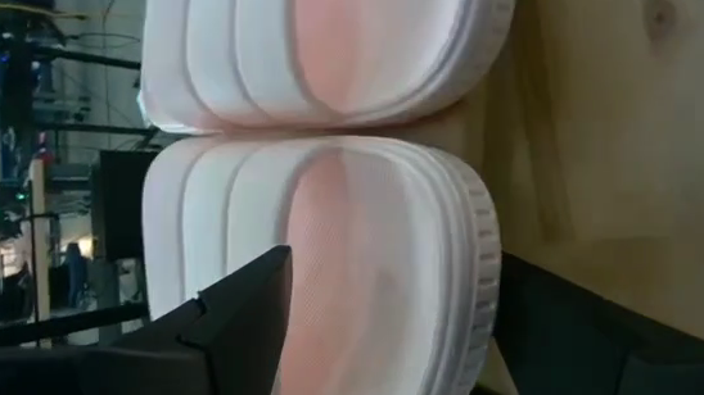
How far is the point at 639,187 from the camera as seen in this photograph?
5.34 inches

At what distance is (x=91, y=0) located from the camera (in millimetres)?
3711

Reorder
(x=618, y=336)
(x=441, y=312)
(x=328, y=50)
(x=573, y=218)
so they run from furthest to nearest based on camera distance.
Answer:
(x=573, y=218)
(x=328, y=50)
(x=441, y=312)
(x=618, y=336)

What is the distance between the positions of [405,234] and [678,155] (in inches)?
3.75

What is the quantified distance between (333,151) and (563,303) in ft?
0.213

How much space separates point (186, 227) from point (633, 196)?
152 mm

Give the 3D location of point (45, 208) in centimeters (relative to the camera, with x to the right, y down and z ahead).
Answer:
(-192.6, 6.9, 257.8)

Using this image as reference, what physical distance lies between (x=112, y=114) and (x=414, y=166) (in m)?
3.962

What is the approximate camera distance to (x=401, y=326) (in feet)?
0.328

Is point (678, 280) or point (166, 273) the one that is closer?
point (678, 280)

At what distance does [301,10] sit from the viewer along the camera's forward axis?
12.1cm

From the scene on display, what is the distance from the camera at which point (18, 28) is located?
2582 millimetres

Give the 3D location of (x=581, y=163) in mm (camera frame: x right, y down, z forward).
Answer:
(82, -12, 148)

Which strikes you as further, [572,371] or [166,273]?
[166,273]

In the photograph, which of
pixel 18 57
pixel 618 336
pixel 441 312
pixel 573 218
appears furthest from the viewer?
pixel 18 57

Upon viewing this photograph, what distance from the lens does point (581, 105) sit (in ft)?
0.482

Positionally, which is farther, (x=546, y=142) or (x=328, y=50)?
(x=546, y=142)

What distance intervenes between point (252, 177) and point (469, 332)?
0.074 m

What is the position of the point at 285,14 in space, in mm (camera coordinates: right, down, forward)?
(-19, -53, 119)

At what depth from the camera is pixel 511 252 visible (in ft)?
0.548

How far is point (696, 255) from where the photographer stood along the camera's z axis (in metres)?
0.125

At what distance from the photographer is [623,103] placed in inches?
5.42
